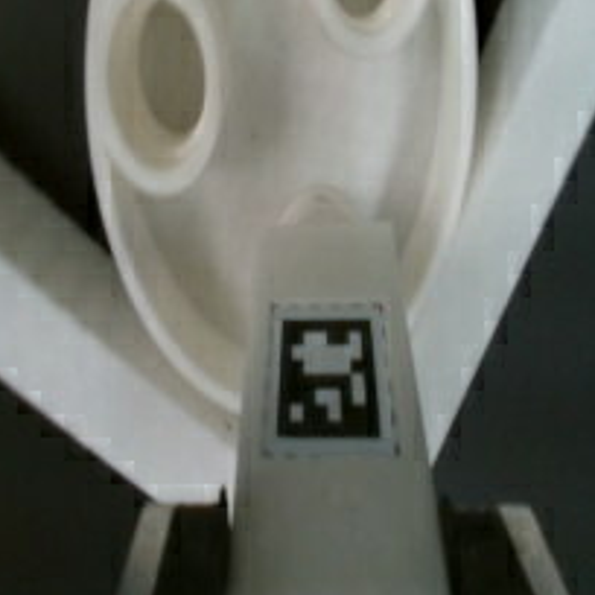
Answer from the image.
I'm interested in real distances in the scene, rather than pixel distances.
distance between the spot at pixel (170, 339) and the spot at pixel (121, 208) ... 2.6 cm
distance between the spot at pixel (27, 473) and the spot at pixel (86, 255) ... 6.0 cm
distance between the spot at pixel (366, 590) and the spot at pixel (333, 199) ... 9.2 cm
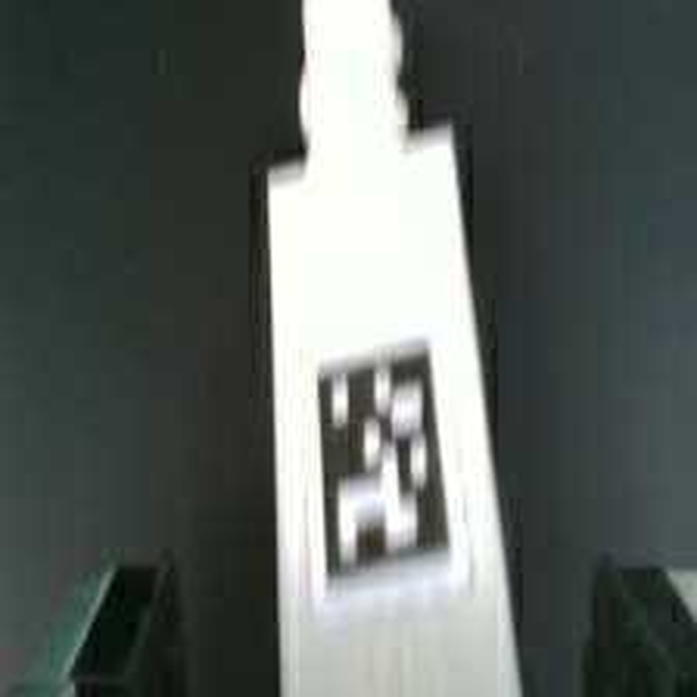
distance between the spot at pixel (555, 368) and the spot at pixel (269, 266) ... 7.1 cm
distance between the spot at pixel (542, 101) and the spot at pixel (533, 225) ... 2.2 cm
distance between the spot at pixel (175, 297) and the spot at pixel (328, 518) ... 6.9 cm
